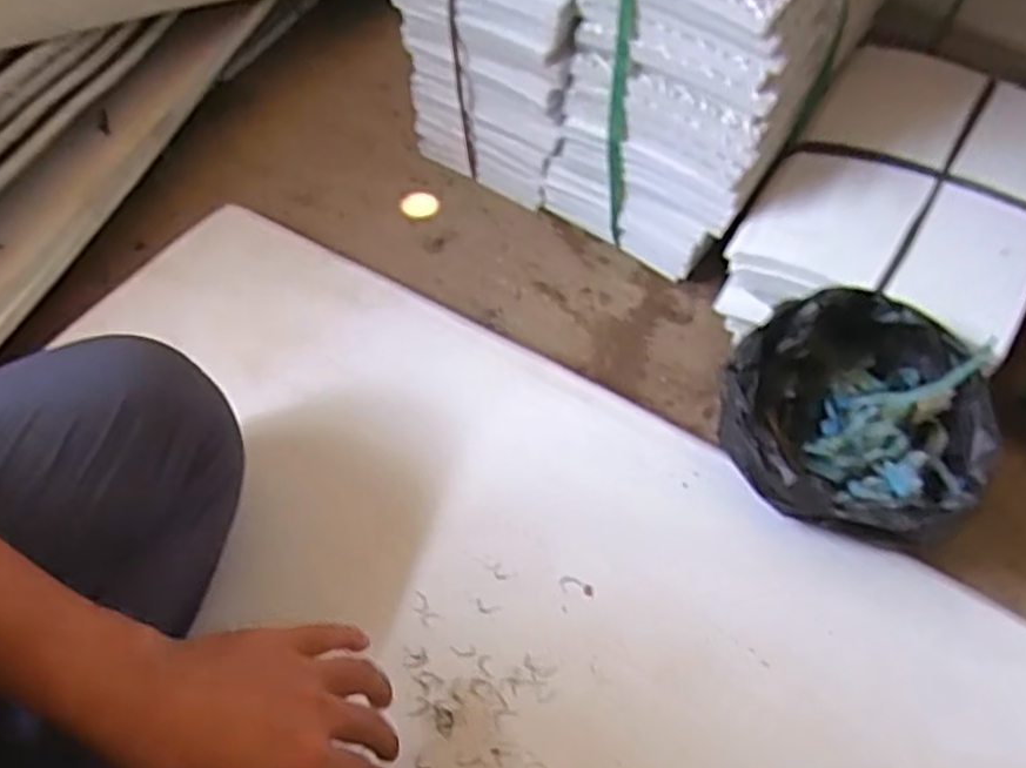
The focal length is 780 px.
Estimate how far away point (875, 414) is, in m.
0.487
